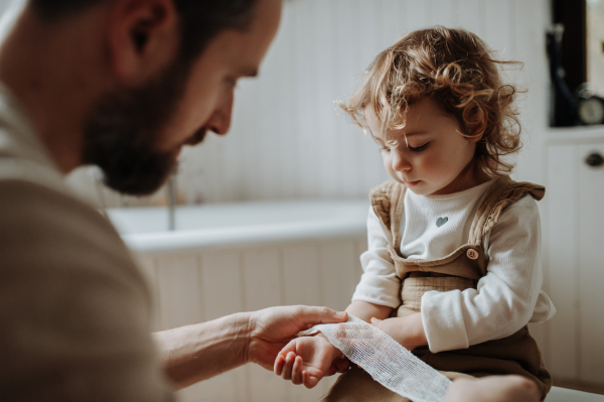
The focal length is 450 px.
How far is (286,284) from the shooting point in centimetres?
125

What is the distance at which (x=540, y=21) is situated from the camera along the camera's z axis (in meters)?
1.49

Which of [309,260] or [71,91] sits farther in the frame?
[309,260]

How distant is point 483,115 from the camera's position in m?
0.75

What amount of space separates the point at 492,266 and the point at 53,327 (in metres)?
0.65

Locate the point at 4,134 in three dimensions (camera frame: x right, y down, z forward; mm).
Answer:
(-216, -48, 329)

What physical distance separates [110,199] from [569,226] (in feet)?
7.21

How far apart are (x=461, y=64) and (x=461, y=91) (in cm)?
7

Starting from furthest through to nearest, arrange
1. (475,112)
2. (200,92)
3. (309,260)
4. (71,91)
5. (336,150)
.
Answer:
(336,150)
(309,260)
(475,112)
(200,92)
(71,91)

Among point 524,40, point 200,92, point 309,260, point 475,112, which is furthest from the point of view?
point 524,40

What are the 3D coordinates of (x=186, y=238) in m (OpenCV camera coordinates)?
(-0.31, 0.10, 1.21)

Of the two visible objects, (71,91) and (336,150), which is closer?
(71,91)

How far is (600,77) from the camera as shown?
1.58 metres

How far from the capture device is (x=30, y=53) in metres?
0.40

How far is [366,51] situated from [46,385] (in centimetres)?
216

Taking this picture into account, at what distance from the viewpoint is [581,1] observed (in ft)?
5.01

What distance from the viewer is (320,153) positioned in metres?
2.46

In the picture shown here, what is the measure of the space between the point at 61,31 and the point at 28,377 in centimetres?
30

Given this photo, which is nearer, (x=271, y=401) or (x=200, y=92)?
(x=200, y=92)

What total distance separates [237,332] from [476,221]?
18.1 inches

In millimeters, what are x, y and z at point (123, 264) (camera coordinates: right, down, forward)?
(-129, 46, 328)

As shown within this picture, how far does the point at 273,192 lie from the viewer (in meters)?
2.67

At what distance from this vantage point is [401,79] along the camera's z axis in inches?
30.2
